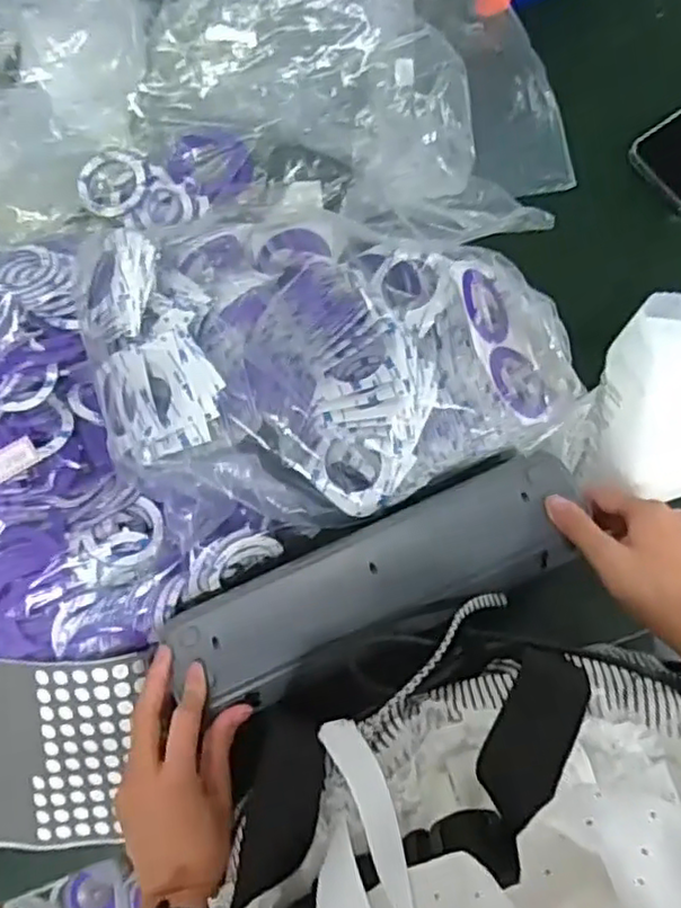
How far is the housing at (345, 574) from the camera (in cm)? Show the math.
Opposite edges: (172, 682), (574, 493)
Actual size ≈ 31.6 cm
Size in pixels = √((574 − 172)² + (682 − 493)²) = 444 px
Focal length ≈ 720 px
Distance from the camera = focal length × actual size ÷ size in pixels = 720 × 31.6 ÷ 444 = 51.2 cm
